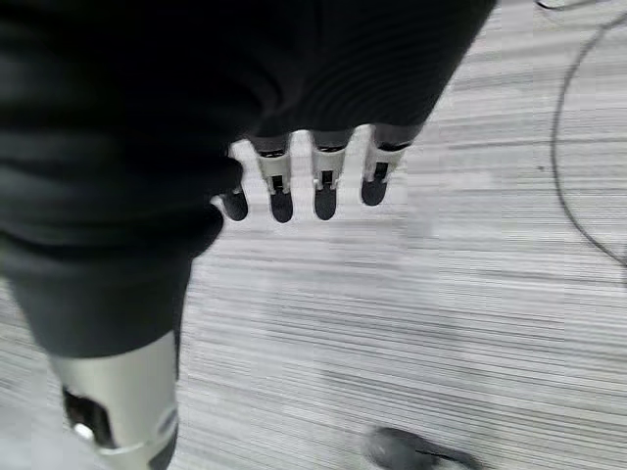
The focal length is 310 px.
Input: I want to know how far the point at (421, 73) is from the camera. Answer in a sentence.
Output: The depth of the point at (421, 73) is 2.9 in.
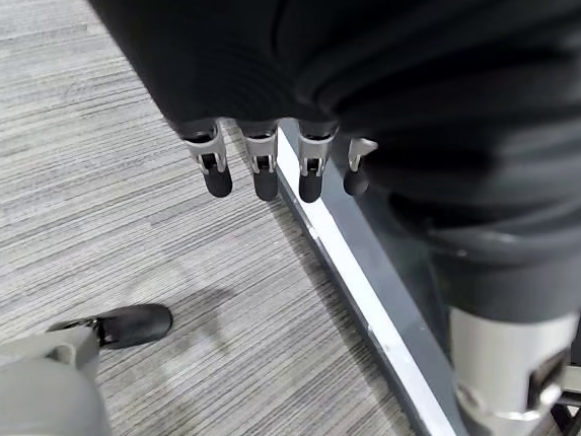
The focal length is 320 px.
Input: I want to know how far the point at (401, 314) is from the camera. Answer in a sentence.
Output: The depth of the point at (401, 314) is 20.7 in.
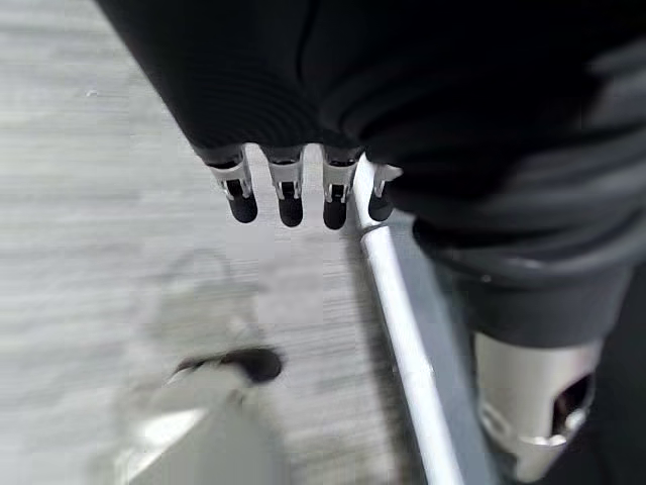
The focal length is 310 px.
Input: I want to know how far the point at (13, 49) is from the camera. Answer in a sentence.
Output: The depth of the point at (13, 49) is 23.8 in.
